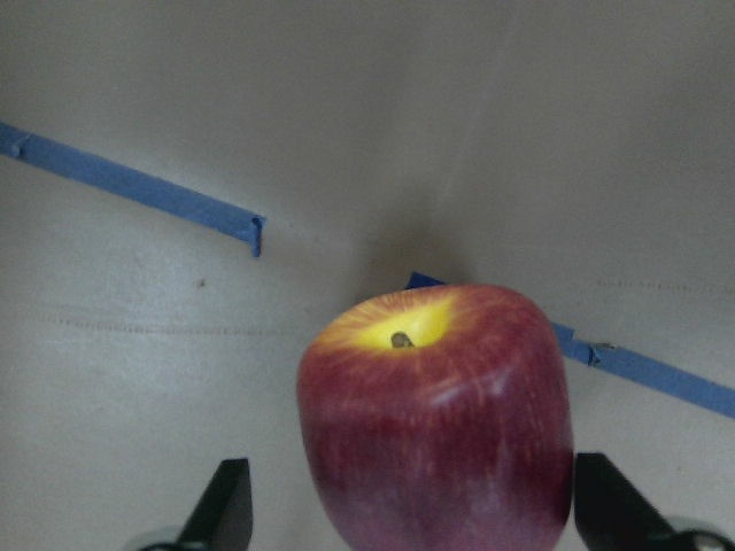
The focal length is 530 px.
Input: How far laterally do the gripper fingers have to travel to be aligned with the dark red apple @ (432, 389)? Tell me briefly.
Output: Around 0.002 m to the right.
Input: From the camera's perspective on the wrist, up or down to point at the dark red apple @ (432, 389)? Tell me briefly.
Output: That's a move up.
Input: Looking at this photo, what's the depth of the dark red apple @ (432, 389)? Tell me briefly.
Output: Approximately 0.118 m.
